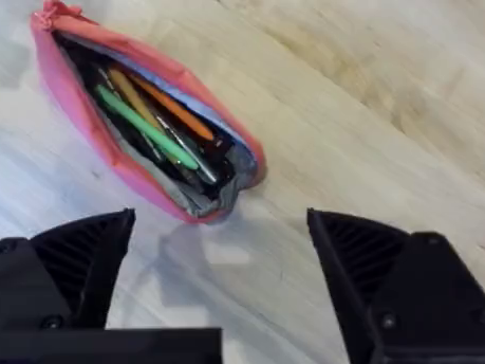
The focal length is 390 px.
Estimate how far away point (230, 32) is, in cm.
38.3
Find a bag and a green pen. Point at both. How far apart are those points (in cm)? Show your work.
Bag: at (84, 52), depth ≈ 32.4 cm
Green pen: at (114, 104), depth ≈ 33.5 cm
Offset in the image plane ≈ 4.7 cm
Depth offset = 33.5 - 32.4 = 1.1 cm
Straight-line distance = sqrt(offset in the image plane^2 + depth offset^2) = sqrt(4.7^2 + 1.1^2) = 4.8 cm
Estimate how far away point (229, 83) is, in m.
0.381
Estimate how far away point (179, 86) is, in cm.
29.8
